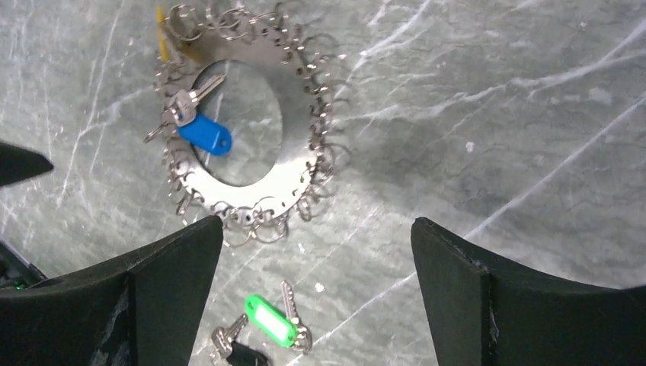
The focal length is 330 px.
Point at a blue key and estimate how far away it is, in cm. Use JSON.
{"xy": [203, 133], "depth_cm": 23.5}
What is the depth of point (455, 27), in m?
0.16
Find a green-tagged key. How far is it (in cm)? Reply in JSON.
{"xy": [263, 314], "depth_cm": 24.8}
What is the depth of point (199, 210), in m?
0.26
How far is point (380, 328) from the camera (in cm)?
20.8
